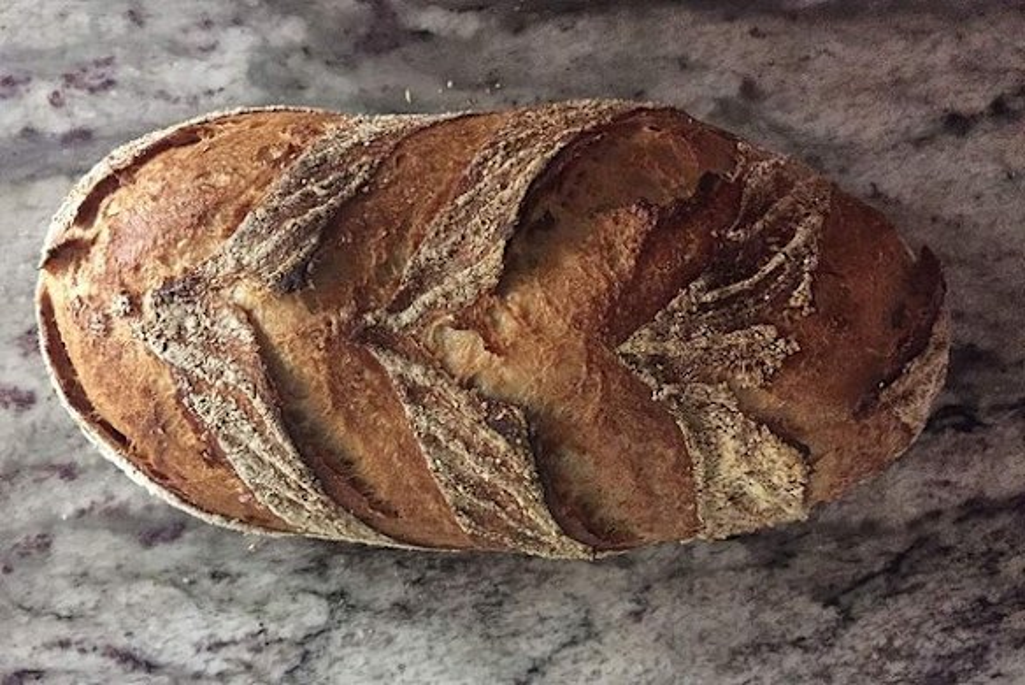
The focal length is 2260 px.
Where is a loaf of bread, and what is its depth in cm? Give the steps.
Position in the image: (487, 325)
Opposite edges: (37, 304), (943, 346)
Apparent span = √((943 - 37)² + (346 - 304)²) = 907 px
Actual span ≈ 28.0 cm
Depth = focal length · actual span / apparent span = 2260 · 28.0 / 907 = 69.8 cm
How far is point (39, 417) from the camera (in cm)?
84.2
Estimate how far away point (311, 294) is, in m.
0.692
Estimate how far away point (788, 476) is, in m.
0.706
